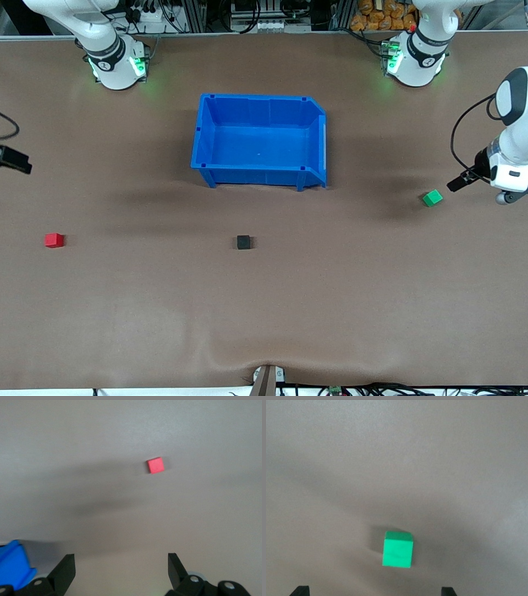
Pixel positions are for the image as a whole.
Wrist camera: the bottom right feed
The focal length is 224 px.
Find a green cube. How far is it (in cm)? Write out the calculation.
Position in the image: (397, 550)
Edges: (396, 566), (399, 531)
Span in the image = sqrt((399 - 396)**2 + (566 - 531)**2) = 35 px
Real span ~ 4.2 cm
Distance from the camera = focal length * real span / span in the image = 224 * 4.2 / 35 = 26.9 cm
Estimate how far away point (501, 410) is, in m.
0.236
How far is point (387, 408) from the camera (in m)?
0.242
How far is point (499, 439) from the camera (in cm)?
24.3
